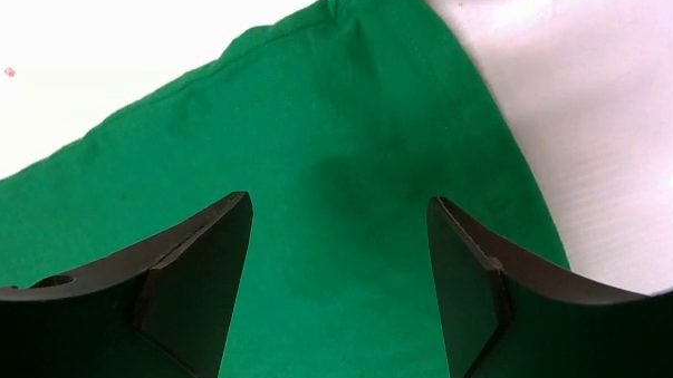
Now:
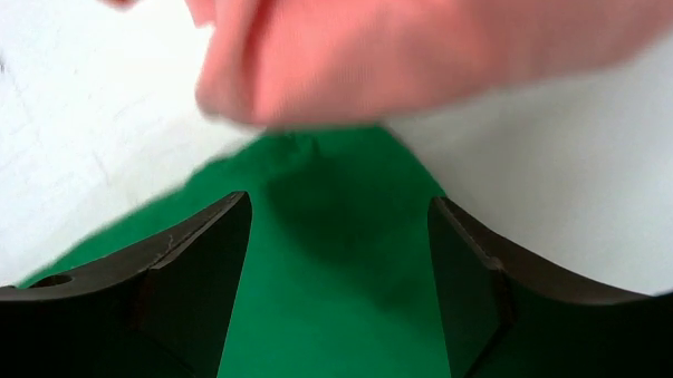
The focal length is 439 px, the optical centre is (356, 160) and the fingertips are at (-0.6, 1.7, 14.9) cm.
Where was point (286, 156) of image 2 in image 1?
[328, 32]
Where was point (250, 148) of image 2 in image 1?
[292, 15]
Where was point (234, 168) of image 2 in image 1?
[275, 36]
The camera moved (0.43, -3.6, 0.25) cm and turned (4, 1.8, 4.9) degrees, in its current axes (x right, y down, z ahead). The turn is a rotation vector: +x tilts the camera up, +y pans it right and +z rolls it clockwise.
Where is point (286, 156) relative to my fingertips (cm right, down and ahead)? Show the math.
Same point in image 1: (328, 32)
Lens distortion: small
Corrected for the turn = (328, 32) rotated by (-4, -1.8, -4.9) degrees = (305, 68)
Parallax in y = 68 - 156 = -88 px
Pixels from centre = 68 - 160 = -92 px
Depth = (focal length · move down - pixels from centre · move ahead) / parallax = (439 · (-3.6) - (-92) · 0.25) / (-88) = (-1580.4 - (-23)) / (-88) = -1557.4 / (-88) = 17.7 cm
Right of the camera = (x - centre x) · depth / focal length = (286 - 356) · 17.7 / 439 = -2.8 cm
Down from the camera = (y - centre y) · depth / focal length = (156 - 160) · 17.7 / 439 = -0.2 cm
From the fingertips = (right, down, depth) - fingertips = (-2.8, -0.2, 17.7) - (-0.6, 1.7, 14.9) = (-2.2, -1.9, 2.8) cm
Between the fingers? no
